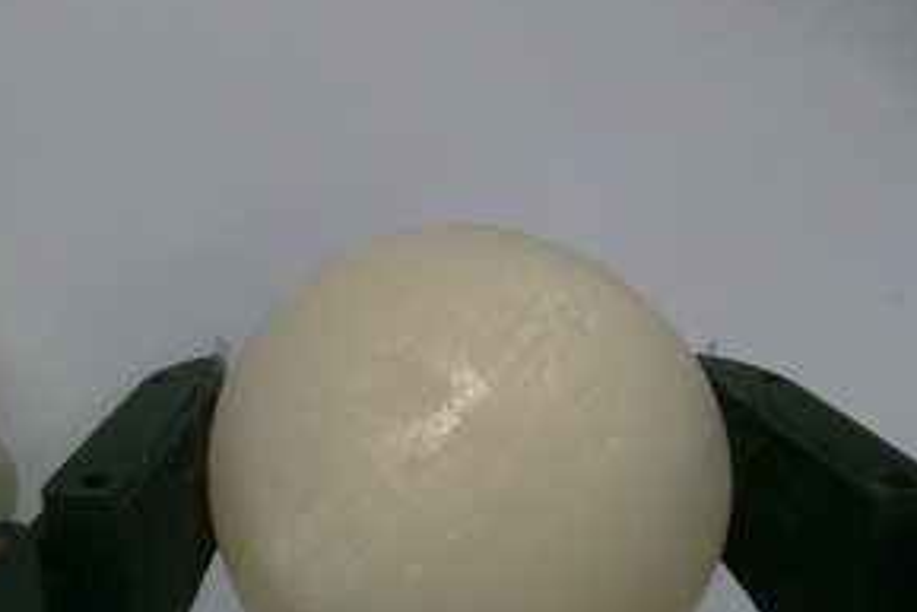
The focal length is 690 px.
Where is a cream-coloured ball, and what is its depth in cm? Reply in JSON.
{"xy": [471, 451], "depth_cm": 7.4}
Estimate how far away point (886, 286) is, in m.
0.202
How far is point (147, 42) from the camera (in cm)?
25.4
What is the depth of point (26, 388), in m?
0.183
